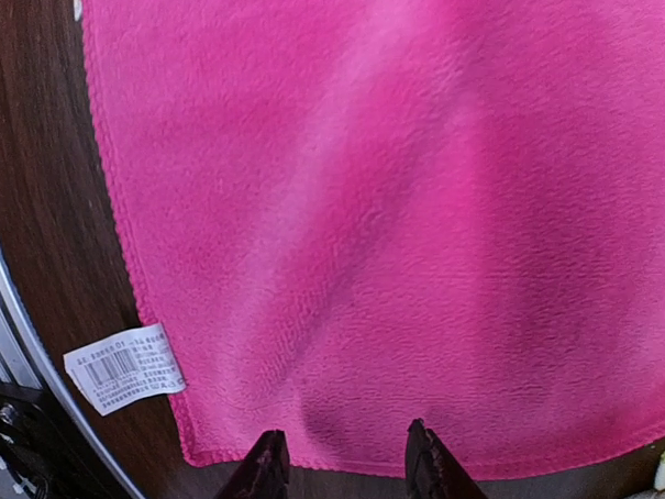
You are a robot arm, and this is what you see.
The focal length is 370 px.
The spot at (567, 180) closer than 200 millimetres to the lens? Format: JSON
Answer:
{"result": true}
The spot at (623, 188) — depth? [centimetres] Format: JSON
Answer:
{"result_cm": 7.5}
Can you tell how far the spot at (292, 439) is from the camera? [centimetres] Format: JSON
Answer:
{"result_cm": 11.6}
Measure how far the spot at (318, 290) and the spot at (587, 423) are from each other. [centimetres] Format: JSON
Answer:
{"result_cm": 11.2}
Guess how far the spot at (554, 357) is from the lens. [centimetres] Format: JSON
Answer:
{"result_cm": 9.5}
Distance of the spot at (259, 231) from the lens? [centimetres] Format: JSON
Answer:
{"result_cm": 8.8}
